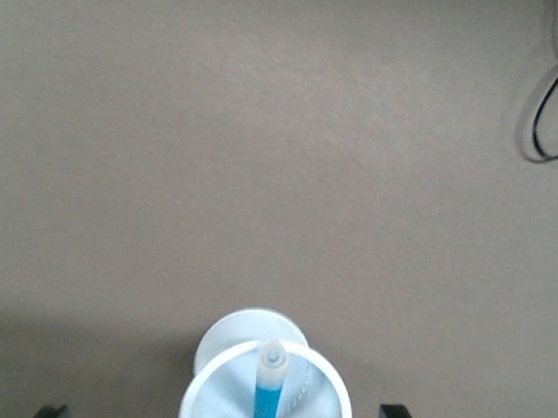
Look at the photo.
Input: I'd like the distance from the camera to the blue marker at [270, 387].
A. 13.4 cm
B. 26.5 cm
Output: B
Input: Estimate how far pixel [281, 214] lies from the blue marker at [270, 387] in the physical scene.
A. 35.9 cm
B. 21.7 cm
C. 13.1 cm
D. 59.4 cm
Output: C
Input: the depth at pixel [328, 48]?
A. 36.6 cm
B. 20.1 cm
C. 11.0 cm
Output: A
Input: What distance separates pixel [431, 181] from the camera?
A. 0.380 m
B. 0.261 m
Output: A
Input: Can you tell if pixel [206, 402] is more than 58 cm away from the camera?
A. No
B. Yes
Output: A
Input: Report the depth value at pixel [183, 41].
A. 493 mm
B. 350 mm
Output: B
